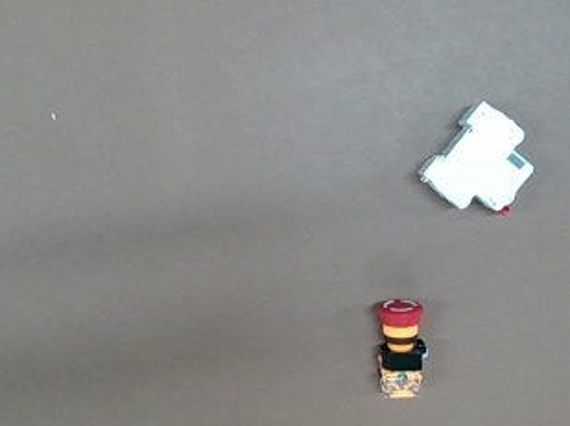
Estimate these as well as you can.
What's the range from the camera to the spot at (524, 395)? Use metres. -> 0.606 meters
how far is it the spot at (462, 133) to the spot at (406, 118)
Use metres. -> 0.050 meters
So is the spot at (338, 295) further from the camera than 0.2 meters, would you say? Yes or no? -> yes
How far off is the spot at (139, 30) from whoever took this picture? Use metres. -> 0.588 meters
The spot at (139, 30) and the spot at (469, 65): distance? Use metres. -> 0.270 meters
